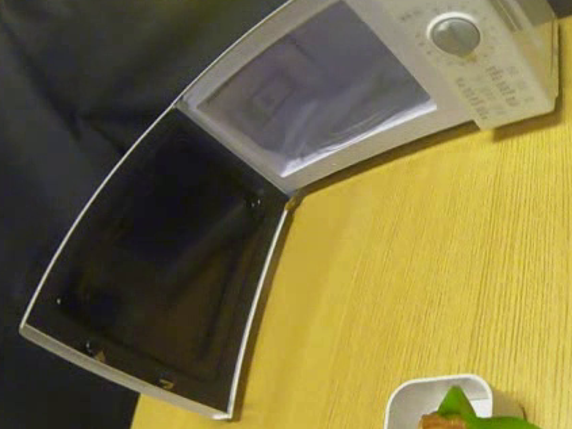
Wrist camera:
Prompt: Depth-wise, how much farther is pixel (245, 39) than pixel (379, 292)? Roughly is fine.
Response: Relative to pixel (379, 292), pixel (245, 39) is further back by 6 cm.

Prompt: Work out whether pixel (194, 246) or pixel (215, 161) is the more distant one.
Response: Between pixel (194, 246) and pixel (215, 161), the more distant from the lens is pixel (215, 161).

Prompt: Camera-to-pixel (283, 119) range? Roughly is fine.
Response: The distance between the lens and pixel (283, 119) is 57 cm.

